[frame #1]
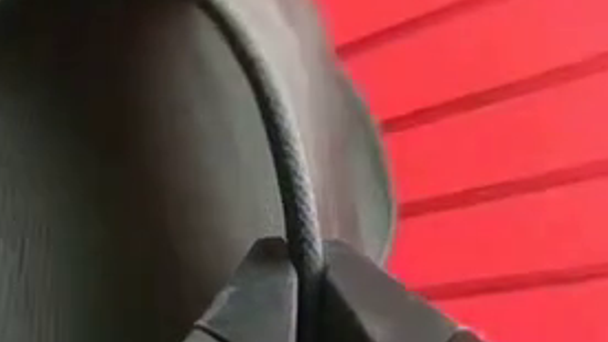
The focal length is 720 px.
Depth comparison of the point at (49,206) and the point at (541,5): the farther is the point at (541,5).
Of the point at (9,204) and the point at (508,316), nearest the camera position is the point at (9,204).
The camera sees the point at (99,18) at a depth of 13 cm.
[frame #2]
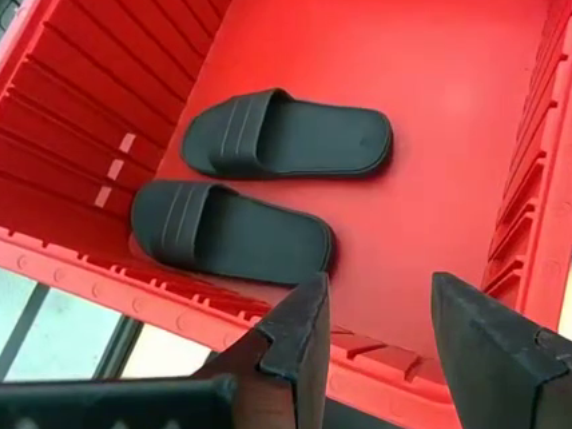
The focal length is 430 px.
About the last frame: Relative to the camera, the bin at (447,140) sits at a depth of 44 cm.
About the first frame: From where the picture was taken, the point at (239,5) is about 10 cm away.
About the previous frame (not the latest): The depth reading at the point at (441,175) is 27 cm.
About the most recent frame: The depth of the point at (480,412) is 7 cm.
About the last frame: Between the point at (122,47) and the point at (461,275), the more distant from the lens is the point at (122,47).
